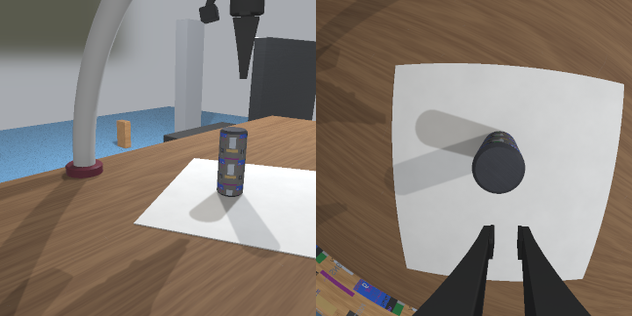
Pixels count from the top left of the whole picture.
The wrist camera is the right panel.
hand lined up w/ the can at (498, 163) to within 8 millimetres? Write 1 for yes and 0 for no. 0
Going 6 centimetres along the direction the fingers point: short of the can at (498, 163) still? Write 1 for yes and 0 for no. 1
